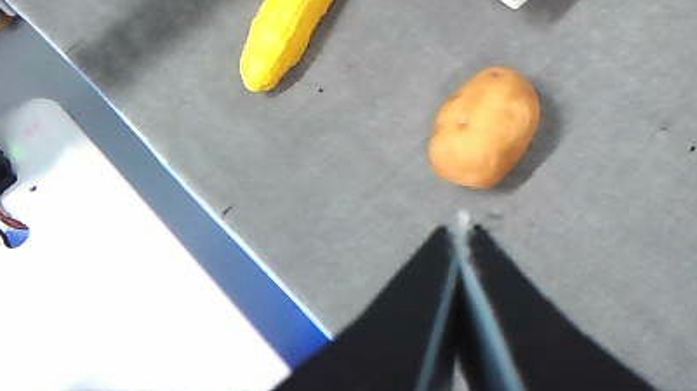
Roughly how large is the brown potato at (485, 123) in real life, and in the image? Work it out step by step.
Real size: about 8.9 cm
Edge pixels: (456, 183), (514, 68)
Size in pixels = sqrt((514 - 456)^2 + (183 - 68)^2) = 129 px
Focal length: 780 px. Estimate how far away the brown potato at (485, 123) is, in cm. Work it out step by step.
Depth = focal length * real size / size in pixels = 780 * 8.9 / 129 = 53.8 cm
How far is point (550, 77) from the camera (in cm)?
57.7
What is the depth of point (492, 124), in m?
0.504
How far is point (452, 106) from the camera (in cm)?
51.9
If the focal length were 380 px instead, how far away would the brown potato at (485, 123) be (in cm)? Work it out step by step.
Depth = focal length * real size / size in pixels = 380 * 8.9 / 129 = 26.2 cm
